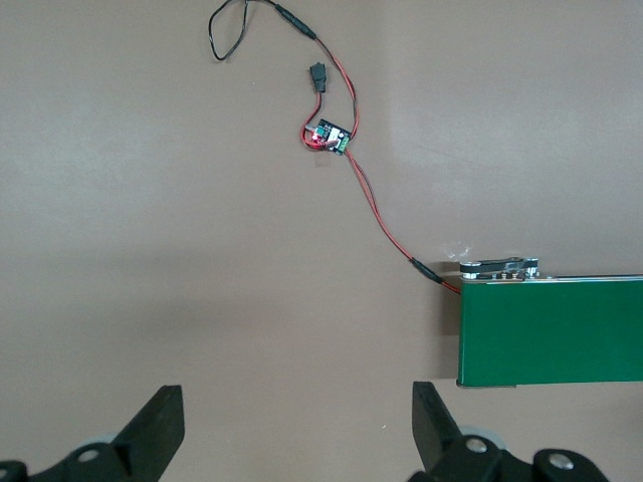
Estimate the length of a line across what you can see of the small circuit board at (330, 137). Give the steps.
True span ≈ 5.1 cm
Edges: (314, 129), (347, 145)
Apparent span = √((347 - 314)² + (145 - 129)²) = 37 px
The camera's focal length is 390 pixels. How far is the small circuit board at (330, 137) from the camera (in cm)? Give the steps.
Distance = focal length × true span / apparent span = 390 × 5.1 / 37 = 53.8 cm
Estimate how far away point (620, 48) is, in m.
0.556
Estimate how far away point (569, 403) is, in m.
0.630
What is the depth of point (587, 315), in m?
0.535
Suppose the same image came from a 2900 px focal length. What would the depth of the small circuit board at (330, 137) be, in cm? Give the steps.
Distance = focal length × true span / apparent span = 2900 × 5.1 / 37 = 399.7 cm
